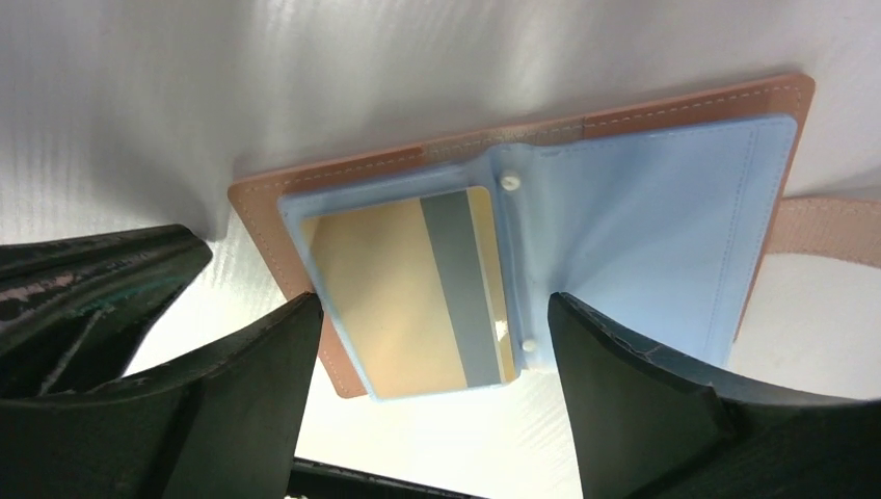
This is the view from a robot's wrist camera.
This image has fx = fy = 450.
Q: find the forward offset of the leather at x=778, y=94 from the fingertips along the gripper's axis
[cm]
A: Approximately 2.5 centimeters
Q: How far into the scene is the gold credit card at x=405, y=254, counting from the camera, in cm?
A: Approximately 13.6 centimeters
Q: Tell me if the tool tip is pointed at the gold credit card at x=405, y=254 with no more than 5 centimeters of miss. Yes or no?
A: Yes
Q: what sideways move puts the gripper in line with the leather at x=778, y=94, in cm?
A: 9.1 centimeters right
